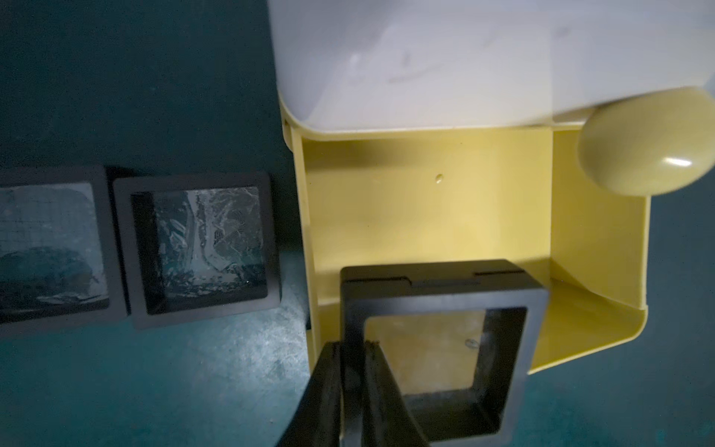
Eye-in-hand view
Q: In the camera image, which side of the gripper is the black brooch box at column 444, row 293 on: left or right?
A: Right.
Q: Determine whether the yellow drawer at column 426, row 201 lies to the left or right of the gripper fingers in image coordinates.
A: Right.
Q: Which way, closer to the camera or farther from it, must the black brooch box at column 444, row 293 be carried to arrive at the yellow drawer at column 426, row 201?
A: Farther.
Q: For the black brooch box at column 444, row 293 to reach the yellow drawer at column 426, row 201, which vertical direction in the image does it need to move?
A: Up.
